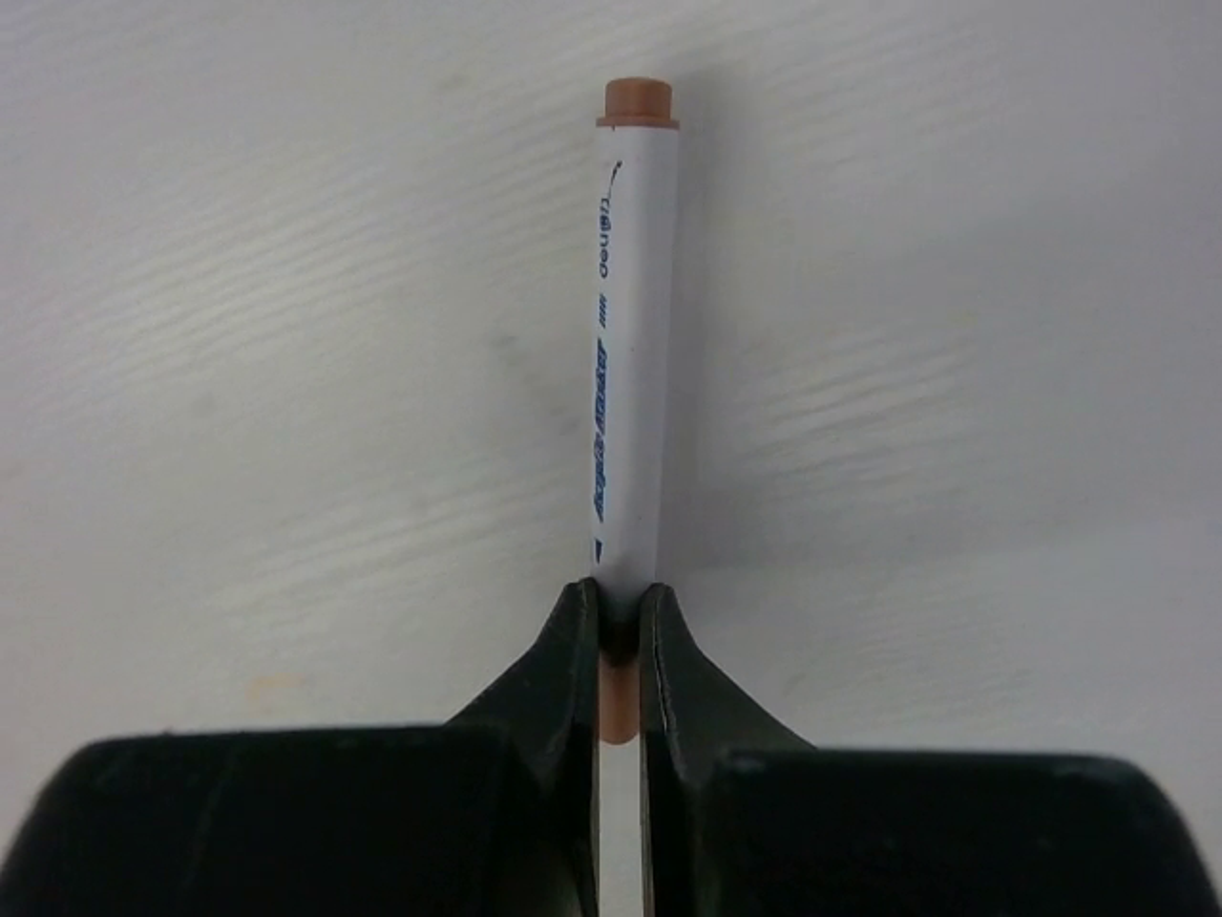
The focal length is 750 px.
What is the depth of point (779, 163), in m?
0.13
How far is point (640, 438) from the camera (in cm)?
12.7
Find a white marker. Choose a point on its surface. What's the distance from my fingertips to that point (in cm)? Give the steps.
Where the fingertips would meet: pixel (619, 561), depth ~ 14.9 cm
White marker: pixel (638, 134), depth ~ 11.1 cm
Forward = object depth - fingertip depth = 11.1 - 14.9 = -3.8 cm
Right of the fingertips ~ 0.3 cm
Down from the fingertips ~ -6.8 cm
Total distance = sqrt(forward**2 + right**2 + down**2) = sqrt((-3.8)**2 + 0.3**2 + (-6.8)**2) = 7.8 cm
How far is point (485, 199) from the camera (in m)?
0.14
